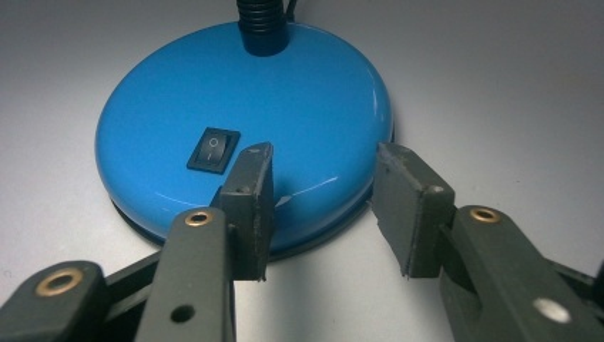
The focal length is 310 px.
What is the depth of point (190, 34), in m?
0.170
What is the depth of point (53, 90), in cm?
18.6
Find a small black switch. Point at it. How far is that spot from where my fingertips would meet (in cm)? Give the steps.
Where the fingertips would meet: pixel (326, 188), depth ≈ 11.2 cm
Small black switch: pixel (210, 157), depth ≈ 12.0 cm
Ahead = object depth - fingertip depth = 12.0 - 11.2 = 0.8 cm
Right of the fingertips ≈ -4.4 cm
Down from the fingertips ≈ -1.2 cm
Straight-line distance = sqrt(ahead^2 + right^2 + down^2) = sqrt(0.8^2 + (-4.4)^2 + (-1.2)^2) = 4.6 cm
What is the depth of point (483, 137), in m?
0.155
